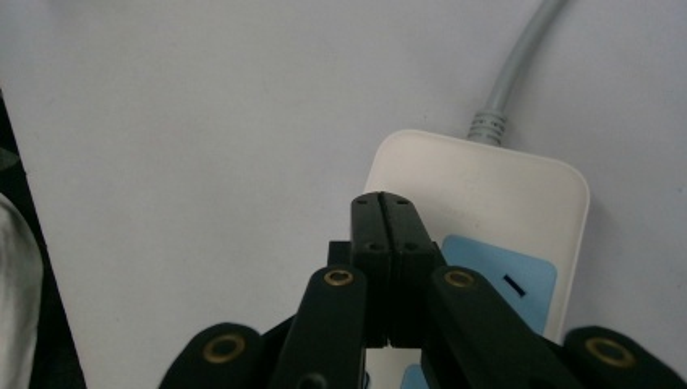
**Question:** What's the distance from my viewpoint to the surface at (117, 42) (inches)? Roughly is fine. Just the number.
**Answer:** 9

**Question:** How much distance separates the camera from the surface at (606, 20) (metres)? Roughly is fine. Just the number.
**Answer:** 0.15

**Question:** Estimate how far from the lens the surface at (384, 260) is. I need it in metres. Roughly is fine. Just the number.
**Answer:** 0.07

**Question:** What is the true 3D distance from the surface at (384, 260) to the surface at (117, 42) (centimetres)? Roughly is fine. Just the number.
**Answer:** 23

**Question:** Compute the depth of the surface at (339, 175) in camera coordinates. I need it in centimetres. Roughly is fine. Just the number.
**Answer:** 16

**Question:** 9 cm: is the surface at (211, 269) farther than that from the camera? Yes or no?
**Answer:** yes

